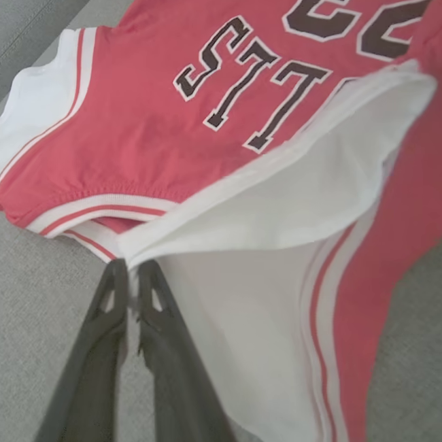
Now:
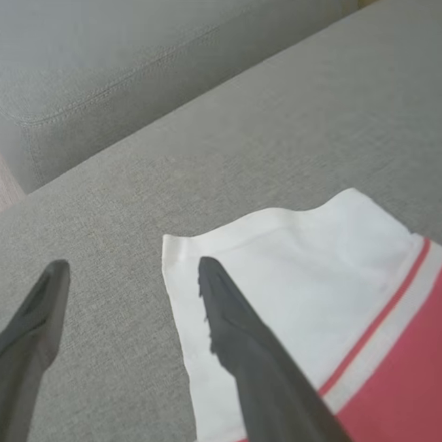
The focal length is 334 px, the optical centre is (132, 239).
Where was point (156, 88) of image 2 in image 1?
[53, 27]
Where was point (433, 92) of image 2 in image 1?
out of view
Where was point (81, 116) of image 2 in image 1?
out of view
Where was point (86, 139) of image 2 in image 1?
hidden
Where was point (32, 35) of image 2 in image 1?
out of view
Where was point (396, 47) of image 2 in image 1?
out of view
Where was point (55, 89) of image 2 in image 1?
out of view
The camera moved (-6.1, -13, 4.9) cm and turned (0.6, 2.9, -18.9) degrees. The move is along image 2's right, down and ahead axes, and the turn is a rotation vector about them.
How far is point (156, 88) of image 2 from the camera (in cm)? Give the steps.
Same point in image 1: (53, 27)
Lens distortion: too large to triangulate
Estimated depth ~ 41.6 cm
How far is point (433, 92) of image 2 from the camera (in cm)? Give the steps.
Same point in image 1: out of view, so can't triangulate
Estimated depth ~ 23.4 cm
